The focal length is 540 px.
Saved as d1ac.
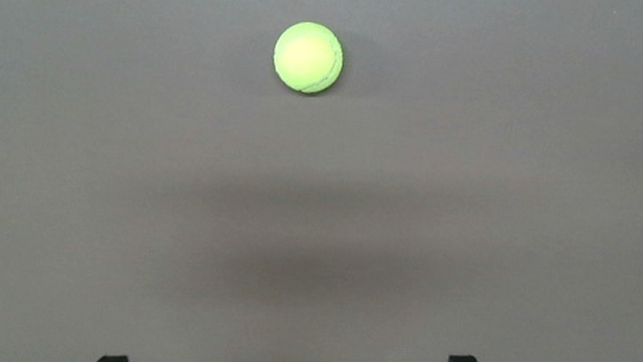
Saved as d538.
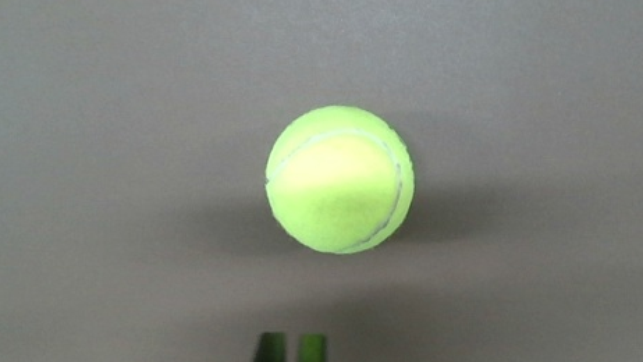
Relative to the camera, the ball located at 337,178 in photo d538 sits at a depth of 8.7 inches.
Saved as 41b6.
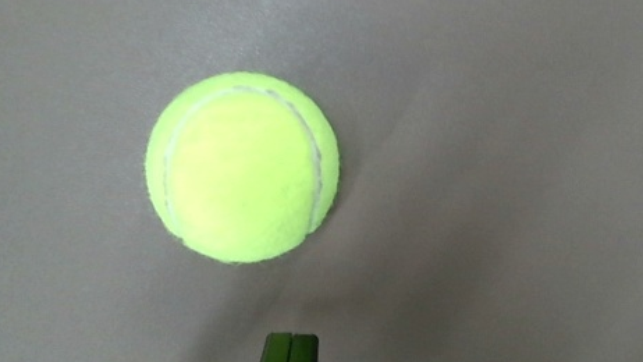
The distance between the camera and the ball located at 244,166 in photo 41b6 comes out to 6.6 inches.
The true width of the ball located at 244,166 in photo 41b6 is 2.6 inches.
